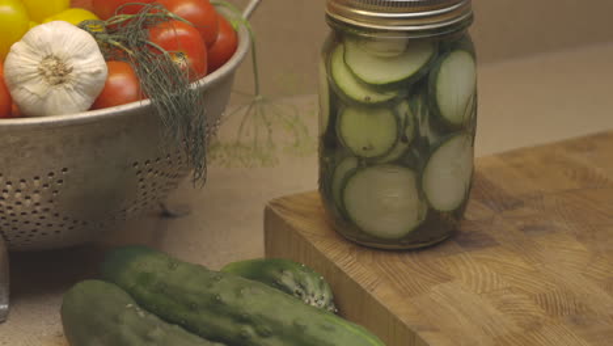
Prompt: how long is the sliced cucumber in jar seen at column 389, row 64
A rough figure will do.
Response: Approx. 0.04 meters

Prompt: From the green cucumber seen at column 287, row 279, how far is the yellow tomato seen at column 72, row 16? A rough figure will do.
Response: Approx. 0.19 meters

